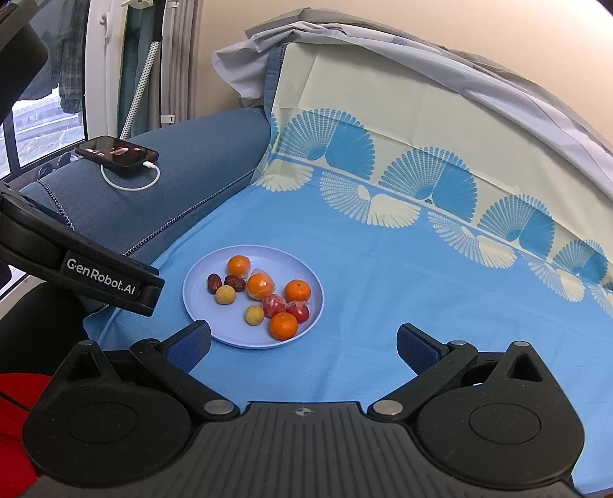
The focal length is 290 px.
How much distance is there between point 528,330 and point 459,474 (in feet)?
1.907

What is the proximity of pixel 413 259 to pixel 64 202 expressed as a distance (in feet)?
2.008

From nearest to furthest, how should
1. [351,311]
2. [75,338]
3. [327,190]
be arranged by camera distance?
[75,338]
[351,311]
[327,190]

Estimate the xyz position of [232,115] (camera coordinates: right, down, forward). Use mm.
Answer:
(-191, -376, 678)

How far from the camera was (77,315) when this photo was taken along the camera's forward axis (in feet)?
0.941

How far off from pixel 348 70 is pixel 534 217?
0.663 m

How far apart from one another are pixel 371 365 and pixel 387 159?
54.9 centimetres

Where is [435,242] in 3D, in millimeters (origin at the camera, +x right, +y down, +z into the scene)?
(304, -35, 622)

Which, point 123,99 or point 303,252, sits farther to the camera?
point 123,99

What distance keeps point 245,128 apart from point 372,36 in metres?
0.428

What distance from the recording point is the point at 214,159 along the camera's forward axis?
0.539 m

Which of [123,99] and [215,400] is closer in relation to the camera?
[215,400]

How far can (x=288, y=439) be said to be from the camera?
0.048m

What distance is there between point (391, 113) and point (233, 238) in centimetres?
51.1

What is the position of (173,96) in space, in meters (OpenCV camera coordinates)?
(-0.479, -0.588, 0.851)

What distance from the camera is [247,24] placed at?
78.1cm

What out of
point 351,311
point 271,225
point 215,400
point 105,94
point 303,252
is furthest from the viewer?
point 105,94

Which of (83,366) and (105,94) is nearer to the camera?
(83,366)

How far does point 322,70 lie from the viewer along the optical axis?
2.163 feet

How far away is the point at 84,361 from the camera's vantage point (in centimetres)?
6.9

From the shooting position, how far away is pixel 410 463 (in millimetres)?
39

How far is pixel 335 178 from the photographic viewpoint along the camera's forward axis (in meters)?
0.749

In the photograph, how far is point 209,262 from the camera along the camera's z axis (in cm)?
43.5
